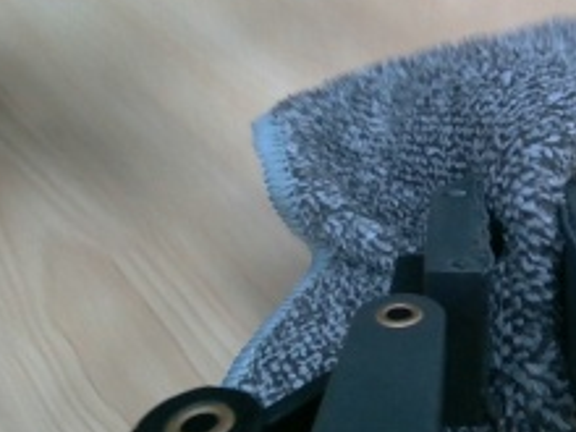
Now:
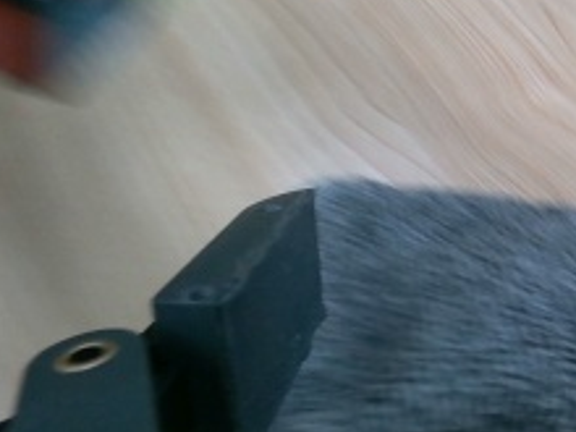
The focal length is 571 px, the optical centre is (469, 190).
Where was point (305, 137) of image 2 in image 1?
[271, 64]
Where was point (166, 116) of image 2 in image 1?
[157, 72]
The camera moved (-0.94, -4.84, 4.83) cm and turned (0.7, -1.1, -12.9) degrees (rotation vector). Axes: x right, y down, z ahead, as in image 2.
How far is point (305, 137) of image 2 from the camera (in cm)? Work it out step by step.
Match in image 1: (271, 64)
Lens distortion: small
Without the rotation = (271, 64) rotated by (-0.7, 1.1, 12.9) degrees = (316, 33)
Shift in y = 33 - 137 = -104 px
Pixels from centre = 33 - 190 = -157 px
Depth = (focal length * move down - pixels from centre * move ahead) / shift = (571 * (-4.84) - (-157) * 4.83) / (-104) = (-2763.64 - (-758.31)) / (-104) = -2005.33 / (-104) = 19.3 cm
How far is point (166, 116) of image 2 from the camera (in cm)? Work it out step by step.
Match in image 1: (157, 72)
Lens distortion: small
Without the rotation = (157, 72) rotated by (-0.7, 1.1, 12.9) degrees = (205, 16)
Shift in y = 16 - 116 = -100 px
Pixels from centre = 16 - 190 = -174 px
Depth = (focal length * move down - pixels from centre * move ahead) / shift = (571 * (-4.84) - (-174) * 4.83) / (-100) = (-2763.64 - (-840.42)) / (-100) = -1923.22 / (-100) = 19.2 cm
